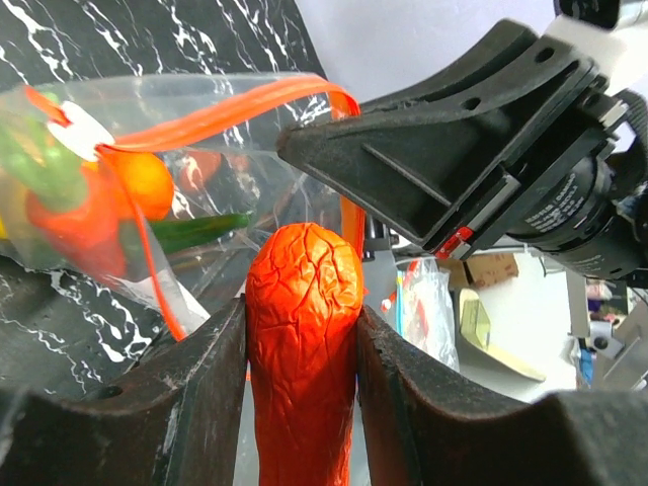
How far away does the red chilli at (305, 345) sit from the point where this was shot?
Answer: Depth: 12.3 centimeters.
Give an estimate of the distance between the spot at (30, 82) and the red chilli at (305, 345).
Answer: Around 34.8 centimeters, point to point.
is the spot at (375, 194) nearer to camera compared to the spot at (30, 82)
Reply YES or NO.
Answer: YES
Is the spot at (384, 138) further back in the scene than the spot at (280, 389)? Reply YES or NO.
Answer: YES
